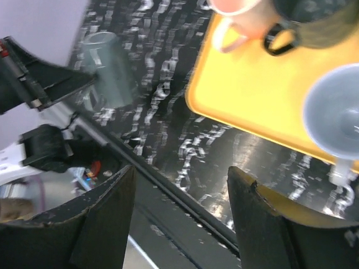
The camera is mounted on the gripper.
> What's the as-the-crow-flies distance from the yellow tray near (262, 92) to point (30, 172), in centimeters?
44.2 centimeters
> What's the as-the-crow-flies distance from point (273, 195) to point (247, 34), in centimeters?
31.1 centimeters
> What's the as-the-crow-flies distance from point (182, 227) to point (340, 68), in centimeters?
32.5 centimeters
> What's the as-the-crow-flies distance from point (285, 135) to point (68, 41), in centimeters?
65.1 centimeters
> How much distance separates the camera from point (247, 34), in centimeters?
34.8 centimeters
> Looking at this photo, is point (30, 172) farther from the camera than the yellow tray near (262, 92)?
yes
